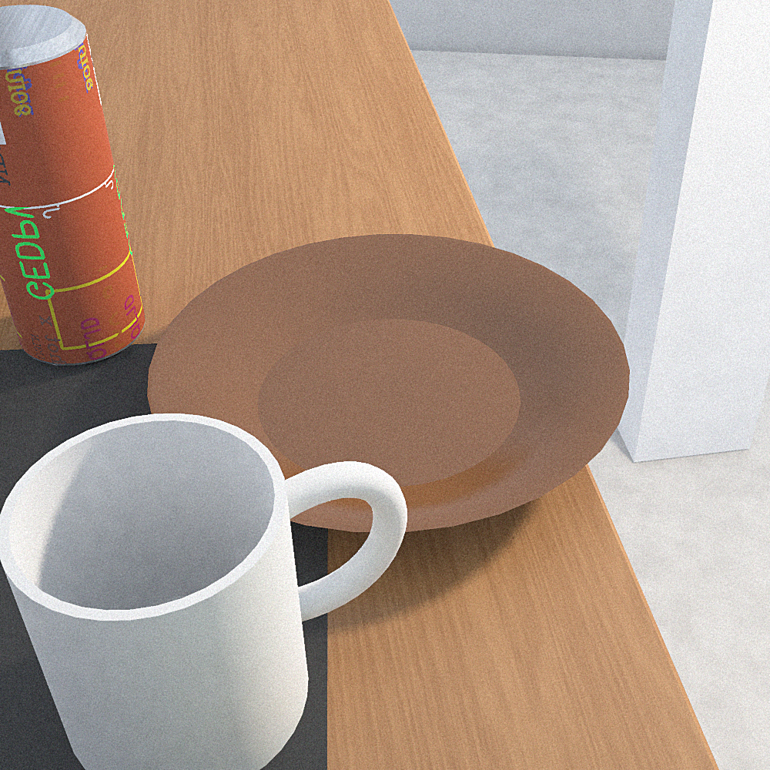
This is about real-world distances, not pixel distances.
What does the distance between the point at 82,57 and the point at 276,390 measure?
141mm

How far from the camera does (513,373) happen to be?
418 mm

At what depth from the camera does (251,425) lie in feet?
1.294

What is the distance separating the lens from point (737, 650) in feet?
4.600

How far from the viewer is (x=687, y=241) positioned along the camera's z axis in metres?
1.428

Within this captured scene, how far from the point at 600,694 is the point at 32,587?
0.165m

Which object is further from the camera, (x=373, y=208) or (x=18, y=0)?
(x=18, y=0)

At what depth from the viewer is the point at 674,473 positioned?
65.66 inches

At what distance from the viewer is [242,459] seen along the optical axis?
0.286 metres

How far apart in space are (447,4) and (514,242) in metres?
1.080

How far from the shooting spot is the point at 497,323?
17.21 inches

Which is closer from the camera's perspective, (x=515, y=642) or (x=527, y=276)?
(x=515, y=642)

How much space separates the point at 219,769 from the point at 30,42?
24.4 centimetres

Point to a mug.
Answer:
(166, 544)

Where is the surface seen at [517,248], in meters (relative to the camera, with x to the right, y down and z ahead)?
(0.279, -0.288, 2.203)

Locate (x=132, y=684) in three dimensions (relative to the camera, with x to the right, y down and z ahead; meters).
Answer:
(-0.060, 0.071, 0.250)

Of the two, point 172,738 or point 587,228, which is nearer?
point 172,738

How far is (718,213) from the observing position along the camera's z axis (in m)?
1.407
